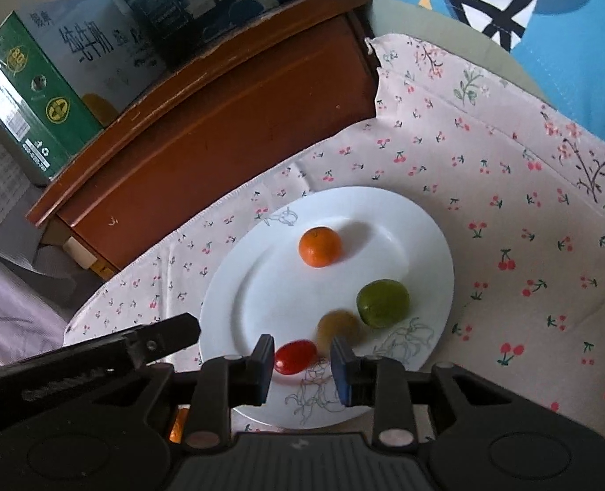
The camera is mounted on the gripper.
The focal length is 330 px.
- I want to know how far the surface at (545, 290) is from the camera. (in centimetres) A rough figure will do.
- 16 cm
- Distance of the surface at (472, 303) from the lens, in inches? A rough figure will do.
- 7 in
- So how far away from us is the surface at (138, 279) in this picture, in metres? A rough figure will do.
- 0.39 m
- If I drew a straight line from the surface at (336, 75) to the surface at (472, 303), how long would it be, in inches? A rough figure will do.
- 11 in
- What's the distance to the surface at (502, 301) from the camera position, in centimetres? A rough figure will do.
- 18 cm
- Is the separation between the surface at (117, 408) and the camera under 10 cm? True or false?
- True
